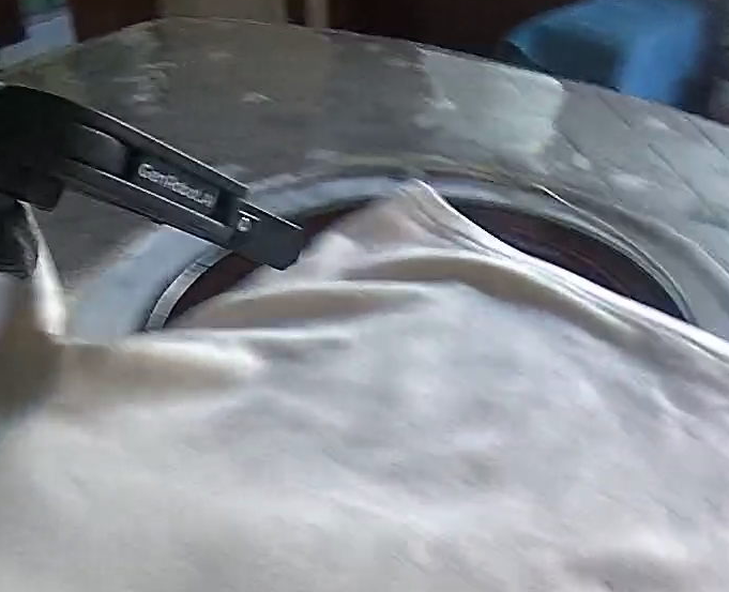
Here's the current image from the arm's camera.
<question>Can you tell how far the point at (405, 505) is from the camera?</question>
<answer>0.232 meters.</answer>
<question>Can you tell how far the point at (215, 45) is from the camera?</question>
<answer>0.702 meters.</answer>
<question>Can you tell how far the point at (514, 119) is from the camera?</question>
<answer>0.516 meters.</answer>
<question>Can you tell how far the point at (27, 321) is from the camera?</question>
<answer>0.307 meters.</answer>
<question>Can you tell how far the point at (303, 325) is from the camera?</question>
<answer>0.314 meters.</answer>
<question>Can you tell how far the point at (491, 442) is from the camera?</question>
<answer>0.255 meters.</answer>
